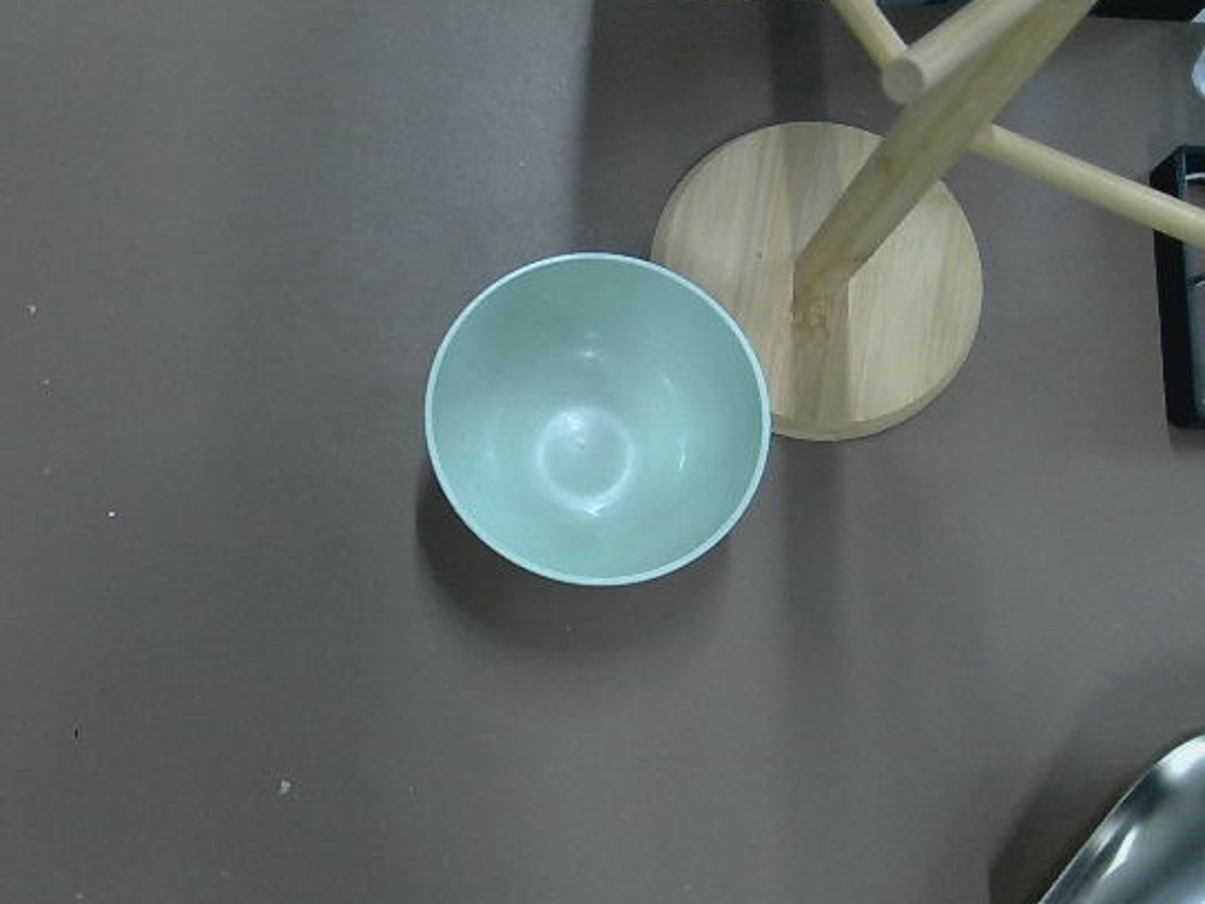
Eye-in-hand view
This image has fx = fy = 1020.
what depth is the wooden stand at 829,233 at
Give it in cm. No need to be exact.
It's about 41 centimetres away.
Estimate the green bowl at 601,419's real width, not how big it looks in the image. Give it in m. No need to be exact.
It measures about 0.13 metres.
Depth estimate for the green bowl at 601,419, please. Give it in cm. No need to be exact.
I'd estimate 45 centimetres.
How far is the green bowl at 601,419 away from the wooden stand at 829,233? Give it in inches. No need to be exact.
It's about 5 inches.
